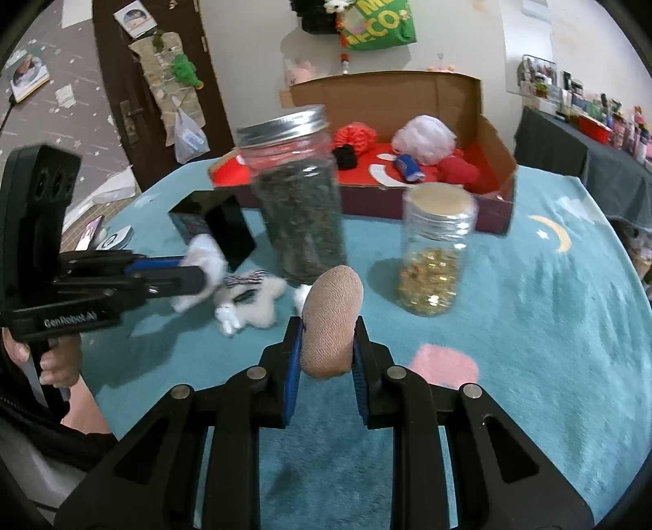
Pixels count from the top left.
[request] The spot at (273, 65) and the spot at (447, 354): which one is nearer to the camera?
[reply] spot at (447, 354)
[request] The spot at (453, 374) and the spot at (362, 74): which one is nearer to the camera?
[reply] spot at (453, 374)
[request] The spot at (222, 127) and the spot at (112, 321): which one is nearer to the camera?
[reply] spot at (112, 321)
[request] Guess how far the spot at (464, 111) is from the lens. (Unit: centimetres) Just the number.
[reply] 32.1
